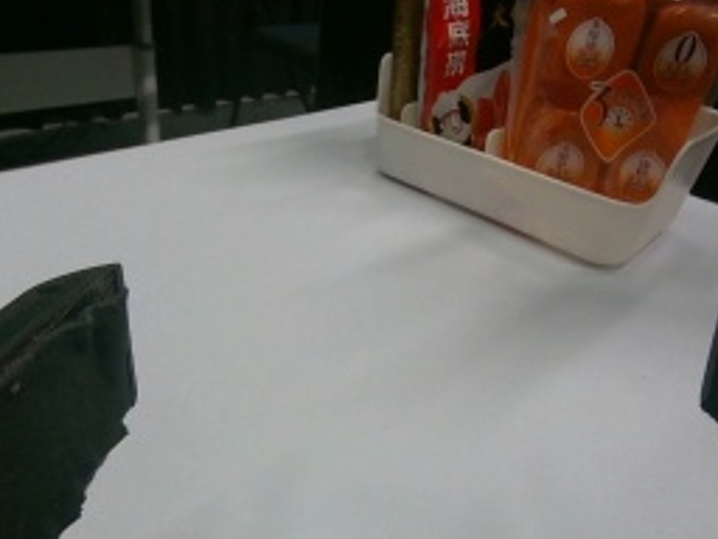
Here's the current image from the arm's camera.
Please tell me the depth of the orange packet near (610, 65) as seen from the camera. Approximately 36.7 cm.
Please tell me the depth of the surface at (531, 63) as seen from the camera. Approximately 38.8 cm.
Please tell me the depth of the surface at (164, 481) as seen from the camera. Approximately 22.7 cm.
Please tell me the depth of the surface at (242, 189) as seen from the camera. Approximately 45.4 cm.
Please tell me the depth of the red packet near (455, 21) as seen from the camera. Approximately 42.0 cm.
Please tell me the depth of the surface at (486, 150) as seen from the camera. Approximately 42.2 cm.
